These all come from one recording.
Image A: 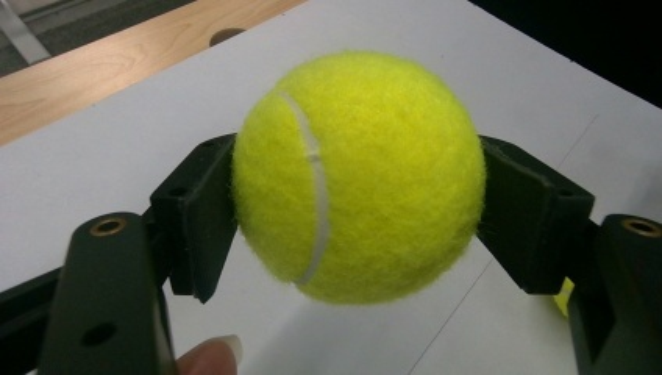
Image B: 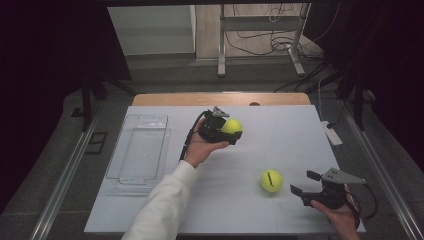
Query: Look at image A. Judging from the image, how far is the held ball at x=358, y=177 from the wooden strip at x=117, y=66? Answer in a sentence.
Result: The Euclidean distance from the held ball at x=358, y=177 to the wooden strip at x=117, y=66 measures 35.7 cm.
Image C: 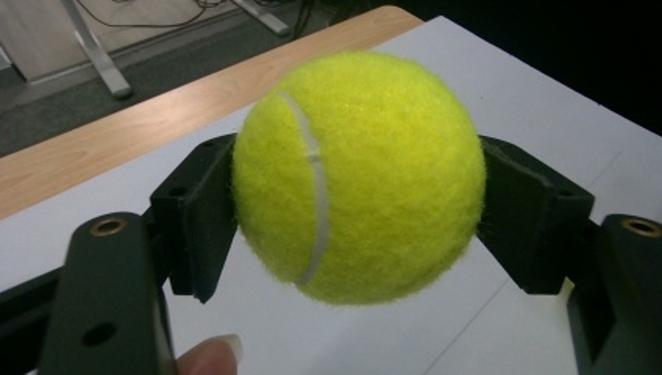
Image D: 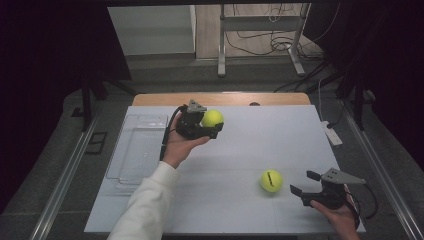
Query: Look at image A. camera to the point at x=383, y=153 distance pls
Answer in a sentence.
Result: The range from the camera to the point at x=383, y=153 is 5.9 cm.
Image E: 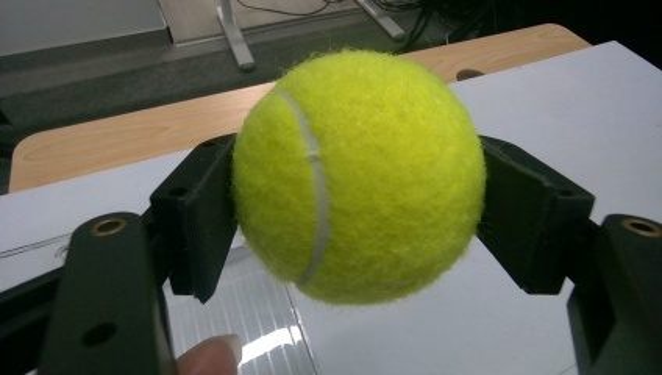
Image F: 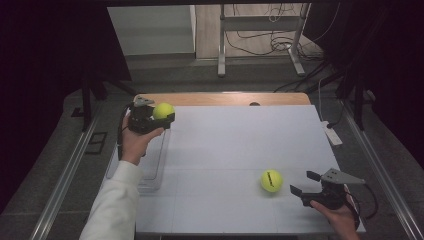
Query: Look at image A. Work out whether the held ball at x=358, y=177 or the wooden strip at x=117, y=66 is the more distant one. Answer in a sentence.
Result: Ranking the held ball at x=358, y=177 and the wooden strip at x=117, y=66 by depth, the farther comes out as the wooden strip.
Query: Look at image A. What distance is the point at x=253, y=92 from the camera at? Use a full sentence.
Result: The camera's distance to the point at x=253, y=92 comes out to 29.2 cm.
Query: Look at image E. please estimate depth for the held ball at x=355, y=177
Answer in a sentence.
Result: The held ball at x=355, y=177 lies at roughly 6.0 cm from the camera.
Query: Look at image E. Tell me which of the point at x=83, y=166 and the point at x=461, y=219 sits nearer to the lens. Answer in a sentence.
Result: From the camera's viewpoint, the closer of the point at x=83, y=166 and the point at x=461, y=219 is the point at x=461, y=219.
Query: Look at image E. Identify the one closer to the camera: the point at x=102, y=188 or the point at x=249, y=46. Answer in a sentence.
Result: From the camera's viewpoint, the closer of the point at x=102, y=188 and the point at x=249, y=46 is the point at x=102, y=188.
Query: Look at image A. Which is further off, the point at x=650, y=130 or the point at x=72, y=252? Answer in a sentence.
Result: Of the point at x=650, y=130 and the point at x=72, y=252, the one sitting further away is the point at x=650, y=130.
